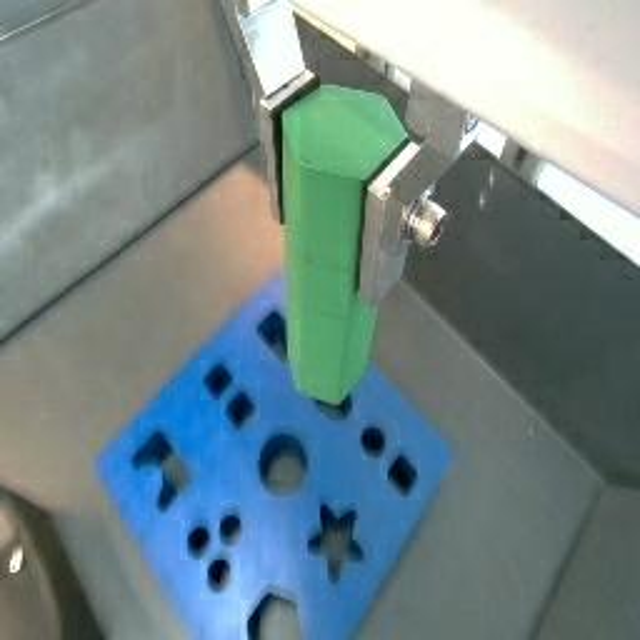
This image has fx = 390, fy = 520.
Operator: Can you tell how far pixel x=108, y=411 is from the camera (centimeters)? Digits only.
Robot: 42.2
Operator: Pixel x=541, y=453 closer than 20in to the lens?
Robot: yes
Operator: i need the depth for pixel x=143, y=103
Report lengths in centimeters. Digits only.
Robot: 49.6
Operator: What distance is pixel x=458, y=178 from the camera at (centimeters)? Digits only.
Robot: 37.0
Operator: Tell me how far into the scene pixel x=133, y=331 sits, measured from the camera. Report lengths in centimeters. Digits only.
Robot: 46.2
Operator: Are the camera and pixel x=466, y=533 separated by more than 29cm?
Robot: yes
